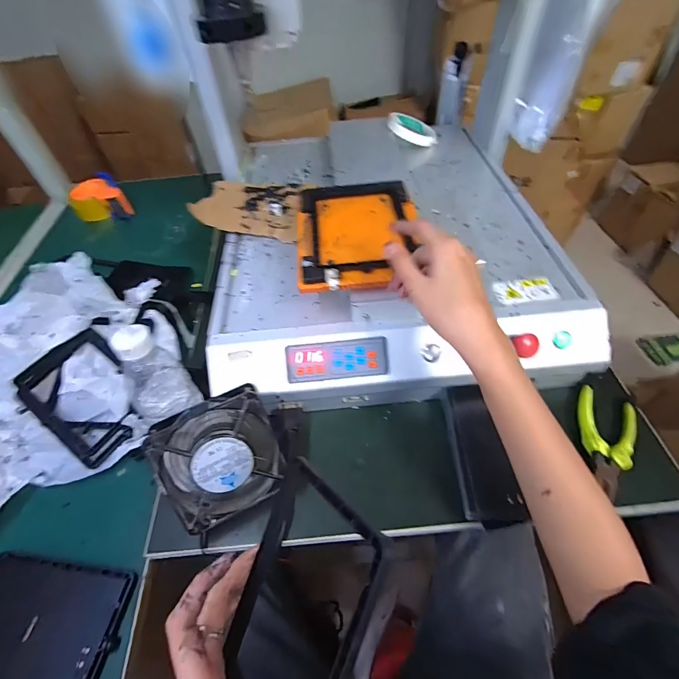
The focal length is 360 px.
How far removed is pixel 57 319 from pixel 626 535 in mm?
686

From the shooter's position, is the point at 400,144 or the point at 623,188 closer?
the point at 400,144

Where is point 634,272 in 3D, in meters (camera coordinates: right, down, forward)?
(1.386, -0.317, 1.705)

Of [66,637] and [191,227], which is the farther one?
[191,227]

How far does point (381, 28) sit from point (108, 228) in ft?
5.59

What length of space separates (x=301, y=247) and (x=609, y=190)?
225.7cm

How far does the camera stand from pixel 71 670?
0.34m

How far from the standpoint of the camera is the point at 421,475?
0.42 meters

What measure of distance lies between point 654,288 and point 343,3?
75.66 inches

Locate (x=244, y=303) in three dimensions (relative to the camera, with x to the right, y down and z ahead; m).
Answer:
(-0.120, -0.045, 0.457)

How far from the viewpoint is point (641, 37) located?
137.4 cm

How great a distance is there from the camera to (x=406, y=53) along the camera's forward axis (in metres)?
1.80

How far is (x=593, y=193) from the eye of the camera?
2.05 meters

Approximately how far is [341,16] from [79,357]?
202.8cm

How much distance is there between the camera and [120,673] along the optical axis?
0.34m

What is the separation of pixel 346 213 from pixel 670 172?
6.303 feet

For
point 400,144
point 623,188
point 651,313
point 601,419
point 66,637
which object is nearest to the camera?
point 66,637

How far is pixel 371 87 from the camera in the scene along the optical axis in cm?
198.2

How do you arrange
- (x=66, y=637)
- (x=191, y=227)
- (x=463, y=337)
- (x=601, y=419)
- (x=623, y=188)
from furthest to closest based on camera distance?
1. (x=623, y=188)
2. (x=191, y=227)
3. (x=601, y=419)
4. (x=66, y=637)
5. (x=463, y=337)

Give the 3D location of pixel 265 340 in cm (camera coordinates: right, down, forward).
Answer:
(-8.5, 0.1, 41.7)

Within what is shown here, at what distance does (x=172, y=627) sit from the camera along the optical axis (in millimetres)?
211

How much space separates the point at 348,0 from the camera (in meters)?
1.69

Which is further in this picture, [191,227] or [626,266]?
[626,266]
